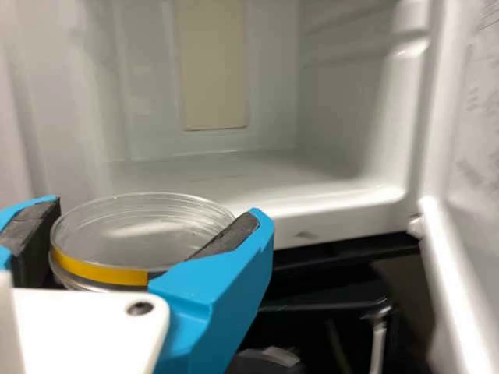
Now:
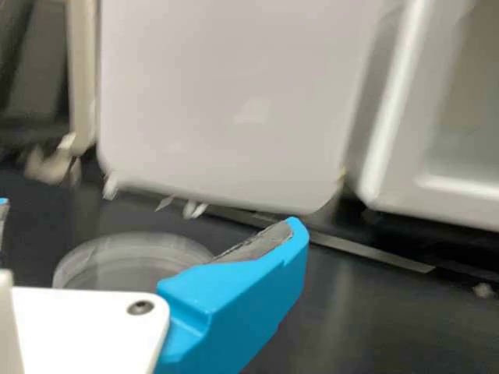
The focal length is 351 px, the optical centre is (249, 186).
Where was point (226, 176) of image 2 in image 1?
out of view
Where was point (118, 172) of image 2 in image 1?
out of view
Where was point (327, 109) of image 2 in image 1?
out of view
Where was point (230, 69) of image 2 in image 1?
out of view
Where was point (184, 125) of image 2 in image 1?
out of view
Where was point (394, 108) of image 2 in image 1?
[17, 163]
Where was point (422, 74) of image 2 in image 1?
[31, 114]
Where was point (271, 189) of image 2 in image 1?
out of view
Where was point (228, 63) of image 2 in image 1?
out of view
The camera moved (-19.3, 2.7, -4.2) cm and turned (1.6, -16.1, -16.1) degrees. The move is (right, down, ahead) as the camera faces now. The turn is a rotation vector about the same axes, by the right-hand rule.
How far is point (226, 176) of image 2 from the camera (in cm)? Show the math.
Same point in image 1: out of view, so can't triangulate
Depth ≈ 37.1 cm
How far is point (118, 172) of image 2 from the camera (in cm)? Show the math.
Same point in image 1: out of view, so can't triangulate
Depth ≈ 39.3 cm
